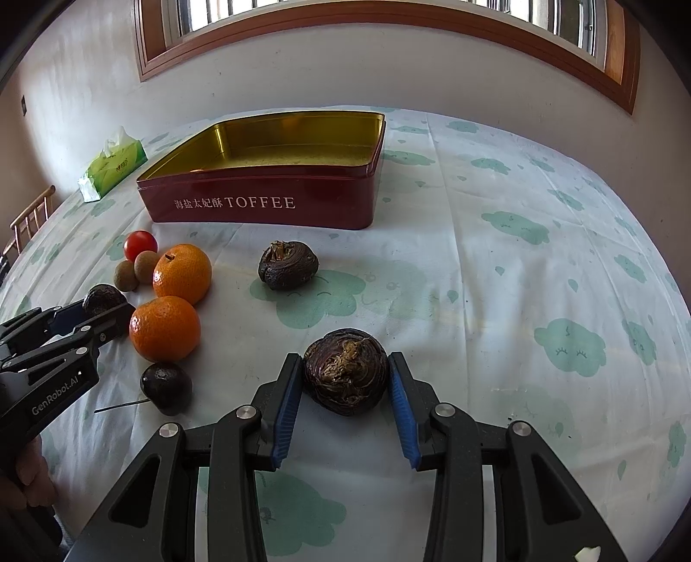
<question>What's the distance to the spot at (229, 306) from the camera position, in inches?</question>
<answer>It's roughly 6.0 inches from the lens.</answer>
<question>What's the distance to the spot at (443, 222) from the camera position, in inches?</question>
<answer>It's roughly 7.9 inches from the lens.</answer>
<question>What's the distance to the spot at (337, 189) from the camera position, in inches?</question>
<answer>It's roughly 6.7 inches from the lens.</answer>
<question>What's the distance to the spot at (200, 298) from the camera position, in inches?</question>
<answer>It's roughly 5.9 inches from the lens.</answer>
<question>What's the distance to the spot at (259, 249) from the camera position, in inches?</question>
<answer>It's roughly 7.3 inches from the lens.</answer>
